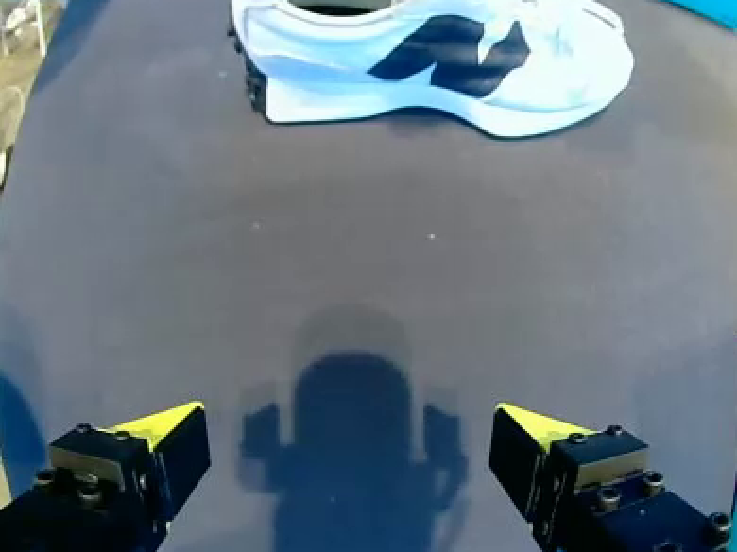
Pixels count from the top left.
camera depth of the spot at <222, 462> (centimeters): 21
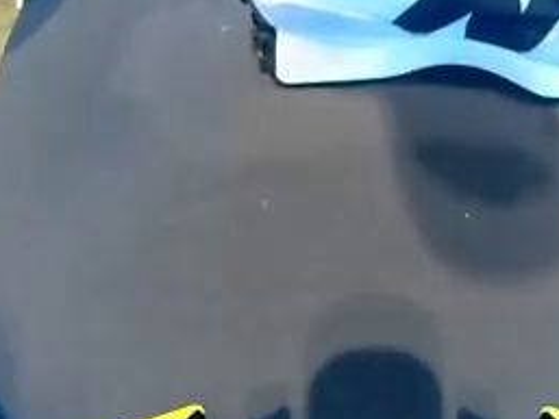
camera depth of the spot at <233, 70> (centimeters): 28
